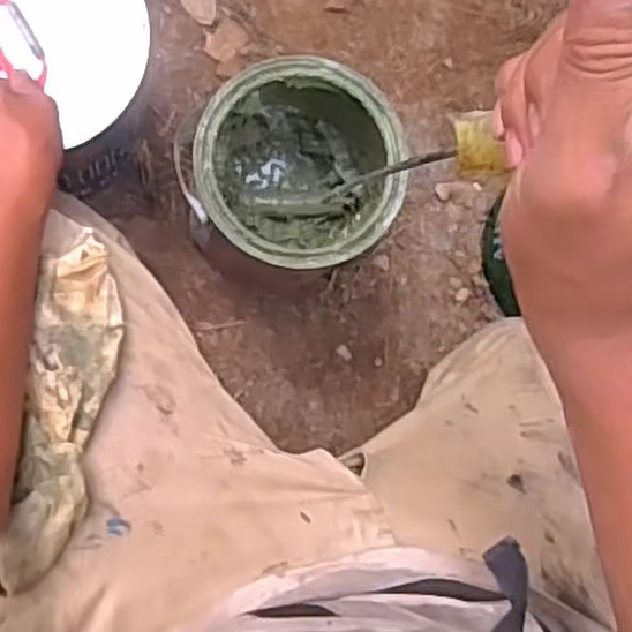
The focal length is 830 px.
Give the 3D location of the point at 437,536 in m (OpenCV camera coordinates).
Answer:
(0.077, 0.140, 0.542)

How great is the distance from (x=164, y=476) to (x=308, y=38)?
0.512 m

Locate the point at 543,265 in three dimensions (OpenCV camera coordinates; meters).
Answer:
(0.069, -0.016, 0.258)

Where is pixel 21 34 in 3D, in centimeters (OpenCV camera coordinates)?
(-21.8, -20.8, 59.3)

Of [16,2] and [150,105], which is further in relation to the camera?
[150,105]

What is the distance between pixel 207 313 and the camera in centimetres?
80.2

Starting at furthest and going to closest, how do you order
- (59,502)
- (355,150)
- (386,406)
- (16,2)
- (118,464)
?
1. (386,406)
2. (355,150)
3. (16,2)
4. (118,464)
5. (59,502)

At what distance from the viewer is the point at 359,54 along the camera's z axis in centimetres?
83.7

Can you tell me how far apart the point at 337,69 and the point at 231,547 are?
0.366 metres

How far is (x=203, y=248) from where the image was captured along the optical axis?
0.807m

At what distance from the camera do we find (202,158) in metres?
0.627

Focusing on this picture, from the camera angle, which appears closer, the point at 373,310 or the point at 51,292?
the point at 51,292

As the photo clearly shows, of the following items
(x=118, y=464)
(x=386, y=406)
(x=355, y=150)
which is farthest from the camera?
(x=386, y=406)

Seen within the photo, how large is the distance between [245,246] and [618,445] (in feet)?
1.207

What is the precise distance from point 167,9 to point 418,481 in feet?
1.720

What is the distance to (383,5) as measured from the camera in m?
0.836

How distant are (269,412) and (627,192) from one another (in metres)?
0.602

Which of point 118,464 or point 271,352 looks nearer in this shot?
point 118,464

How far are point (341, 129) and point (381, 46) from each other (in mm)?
150

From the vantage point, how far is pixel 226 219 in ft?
2.035

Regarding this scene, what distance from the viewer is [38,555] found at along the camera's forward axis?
439mm

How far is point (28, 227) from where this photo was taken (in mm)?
482

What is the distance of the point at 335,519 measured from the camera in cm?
52.0
